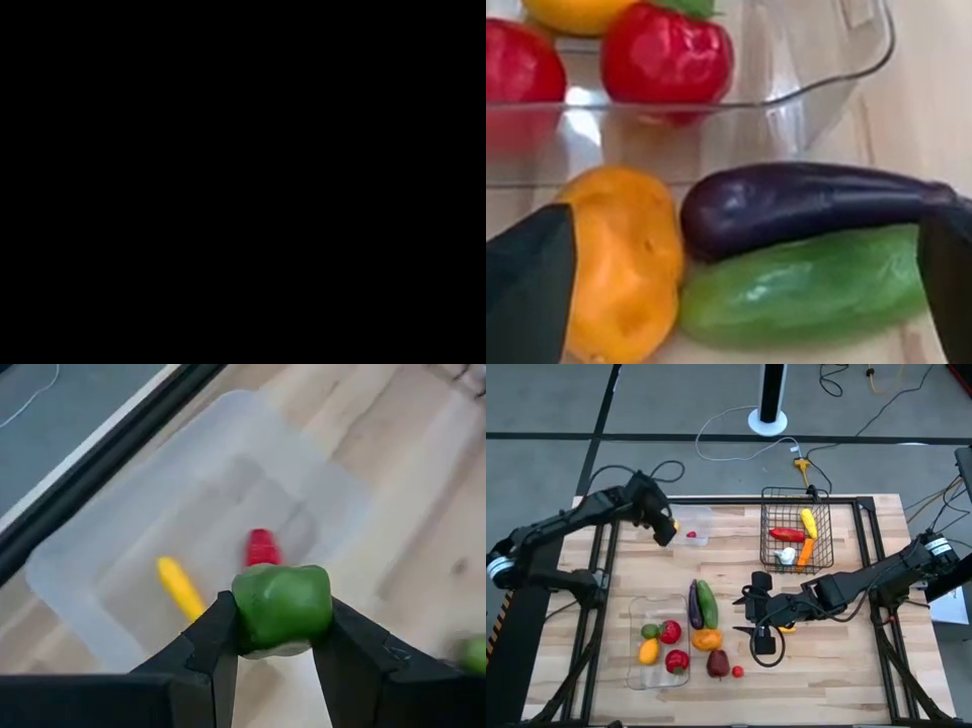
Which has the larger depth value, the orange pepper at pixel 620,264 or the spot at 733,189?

The spot at 733,189

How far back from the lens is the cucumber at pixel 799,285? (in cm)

32.2 centimeters

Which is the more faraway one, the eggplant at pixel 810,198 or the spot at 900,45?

The spot at 900,45

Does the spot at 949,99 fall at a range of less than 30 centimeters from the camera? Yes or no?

No

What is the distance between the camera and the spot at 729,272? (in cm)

32.4 centimeters

